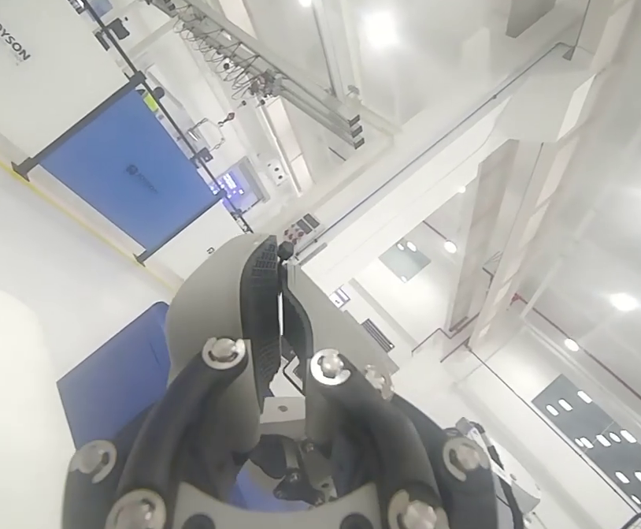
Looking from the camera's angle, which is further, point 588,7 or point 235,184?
point 235,184

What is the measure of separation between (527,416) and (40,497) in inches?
334.30

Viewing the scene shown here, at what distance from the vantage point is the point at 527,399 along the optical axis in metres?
7.433

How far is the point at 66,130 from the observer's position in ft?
8.653

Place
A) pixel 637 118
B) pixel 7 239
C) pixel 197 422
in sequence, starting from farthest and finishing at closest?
pixel 637 118 → pixel 7 239 → pixel 197 422

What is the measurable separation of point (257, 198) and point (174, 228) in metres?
2.008

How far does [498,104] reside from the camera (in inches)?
175.86

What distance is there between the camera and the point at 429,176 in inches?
184.79

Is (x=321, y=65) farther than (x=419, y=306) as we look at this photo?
No

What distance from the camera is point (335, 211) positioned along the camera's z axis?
475.2 centimetres

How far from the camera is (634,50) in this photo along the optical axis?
3.787m

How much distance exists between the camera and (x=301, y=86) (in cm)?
494.9

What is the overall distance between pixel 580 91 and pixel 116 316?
4.694 meters

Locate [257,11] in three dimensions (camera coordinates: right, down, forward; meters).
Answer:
(-0.850, -3.414, 4.996)

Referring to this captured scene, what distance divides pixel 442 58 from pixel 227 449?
5395 mm

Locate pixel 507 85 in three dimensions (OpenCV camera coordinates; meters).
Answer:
(2.089, -1.997, 4.348)

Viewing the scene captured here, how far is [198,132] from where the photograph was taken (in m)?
4.894

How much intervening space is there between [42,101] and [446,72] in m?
4.356

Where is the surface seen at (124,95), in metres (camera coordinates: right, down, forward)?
(-1.485, -1.281, 2.716)

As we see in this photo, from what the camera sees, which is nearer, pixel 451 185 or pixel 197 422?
pixel 197 422

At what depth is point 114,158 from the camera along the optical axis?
2968 millimetres

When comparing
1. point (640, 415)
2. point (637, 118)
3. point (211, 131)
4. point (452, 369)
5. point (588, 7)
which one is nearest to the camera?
point (588, 7)

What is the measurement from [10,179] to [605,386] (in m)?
8.724
